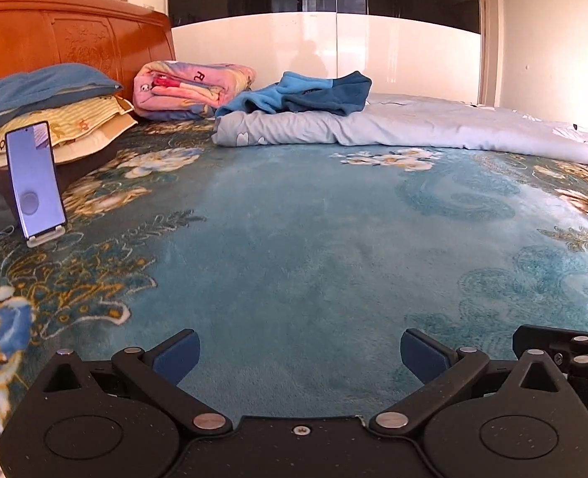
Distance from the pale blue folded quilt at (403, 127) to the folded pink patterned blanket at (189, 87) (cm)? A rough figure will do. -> approx. 84 cm
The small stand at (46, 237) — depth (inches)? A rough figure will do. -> approx. 13 in
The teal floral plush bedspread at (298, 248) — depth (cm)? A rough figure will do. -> approx. 28 cm
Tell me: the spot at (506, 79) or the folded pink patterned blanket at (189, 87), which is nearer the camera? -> the folded pink patterned blanket at (189, 87)
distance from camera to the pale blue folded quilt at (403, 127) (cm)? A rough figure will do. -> approx. 62 cm
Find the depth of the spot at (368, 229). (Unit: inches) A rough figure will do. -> approx. 12 in
